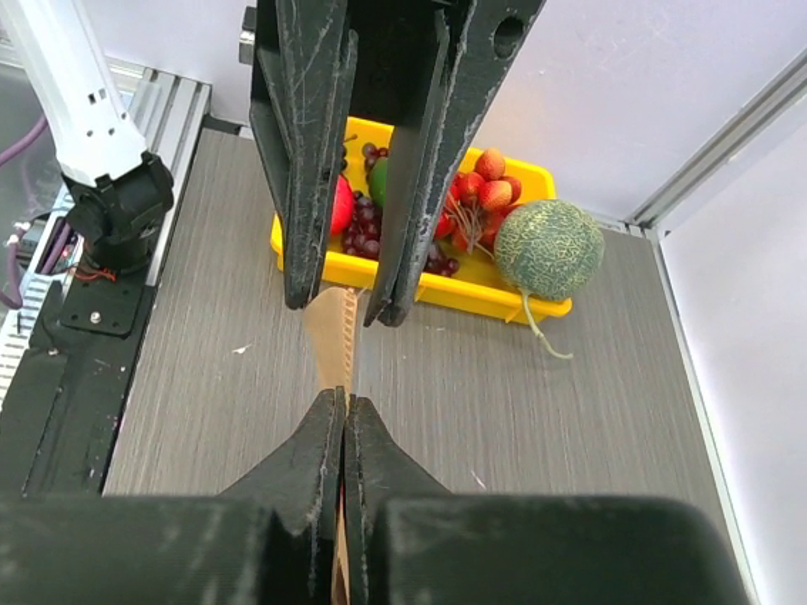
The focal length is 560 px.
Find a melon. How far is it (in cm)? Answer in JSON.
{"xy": [548, 245], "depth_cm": 59.9}
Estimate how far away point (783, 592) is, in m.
0.619
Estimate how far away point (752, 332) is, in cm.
71.4
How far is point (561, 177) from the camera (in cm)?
88.1
